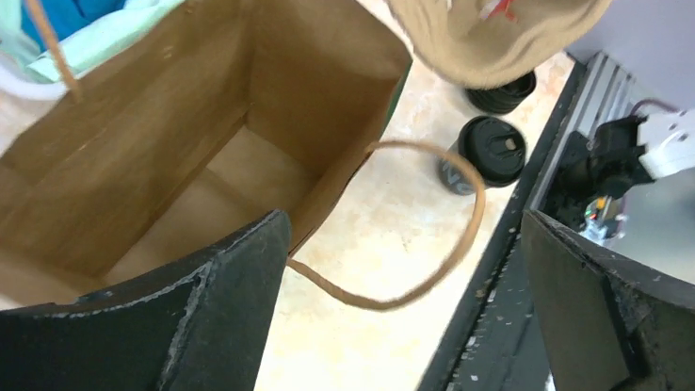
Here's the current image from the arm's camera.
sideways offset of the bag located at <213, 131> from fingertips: left: 183 millimeters
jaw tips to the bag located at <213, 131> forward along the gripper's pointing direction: 195 millimeters
